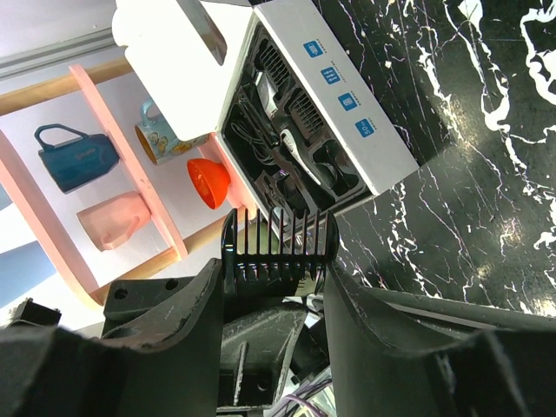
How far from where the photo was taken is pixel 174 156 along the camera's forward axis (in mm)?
652

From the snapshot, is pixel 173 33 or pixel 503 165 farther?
pixel 173 33

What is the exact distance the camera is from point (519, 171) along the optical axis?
0.250 metres

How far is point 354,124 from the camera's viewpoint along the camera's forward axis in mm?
308

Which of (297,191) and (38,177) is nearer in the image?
(297,191)

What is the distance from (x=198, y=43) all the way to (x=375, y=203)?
0.987ft

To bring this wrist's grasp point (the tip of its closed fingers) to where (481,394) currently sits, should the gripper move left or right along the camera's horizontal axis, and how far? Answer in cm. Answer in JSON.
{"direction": "right", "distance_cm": 1.9}

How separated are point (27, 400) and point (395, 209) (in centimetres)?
38.4

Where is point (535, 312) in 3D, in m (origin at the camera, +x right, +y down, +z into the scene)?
(0.225, 0.089, 0.298)

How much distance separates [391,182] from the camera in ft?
1.003

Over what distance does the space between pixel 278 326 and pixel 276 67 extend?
0.281m

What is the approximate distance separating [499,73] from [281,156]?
256mm

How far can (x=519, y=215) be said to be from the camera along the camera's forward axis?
0.266m

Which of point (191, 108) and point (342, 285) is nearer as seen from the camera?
point (342, 285)

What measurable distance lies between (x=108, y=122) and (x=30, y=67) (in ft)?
1.166

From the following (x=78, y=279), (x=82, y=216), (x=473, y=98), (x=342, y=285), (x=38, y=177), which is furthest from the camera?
(x=38, y=177)

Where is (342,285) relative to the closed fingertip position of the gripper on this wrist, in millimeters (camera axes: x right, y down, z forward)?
(20, 3, -47)

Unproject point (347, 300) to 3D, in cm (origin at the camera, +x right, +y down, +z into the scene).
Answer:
(1.8, 2.3, 9.0)

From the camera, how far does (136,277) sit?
1.997ft

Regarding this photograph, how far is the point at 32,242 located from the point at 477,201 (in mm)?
647

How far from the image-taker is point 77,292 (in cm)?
51.6

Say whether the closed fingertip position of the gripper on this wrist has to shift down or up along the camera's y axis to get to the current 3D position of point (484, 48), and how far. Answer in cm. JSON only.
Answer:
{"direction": "up", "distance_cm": 13.0}

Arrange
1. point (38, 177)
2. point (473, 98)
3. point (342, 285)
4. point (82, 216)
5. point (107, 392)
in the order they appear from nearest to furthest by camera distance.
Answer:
1. point (107, 392)
2. point (342, 285)
3. point (473, 98)
4. point (82, 216)
5. point (38, 177)

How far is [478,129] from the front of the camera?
0.259 metres

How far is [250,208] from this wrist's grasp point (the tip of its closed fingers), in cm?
55.0

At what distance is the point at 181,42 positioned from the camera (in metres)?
0.466

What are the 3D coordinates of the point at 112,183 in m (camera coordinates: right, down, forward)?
(-0.392, -0.066, 0.785)
